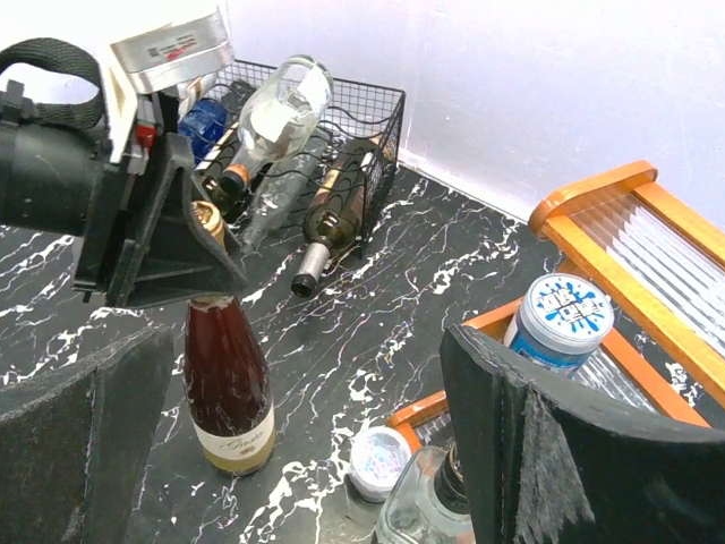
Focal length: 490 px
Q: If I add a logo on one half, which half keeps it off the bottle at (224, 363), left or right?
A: right
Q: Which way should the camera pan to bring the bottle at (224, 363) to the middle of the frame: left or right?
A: left
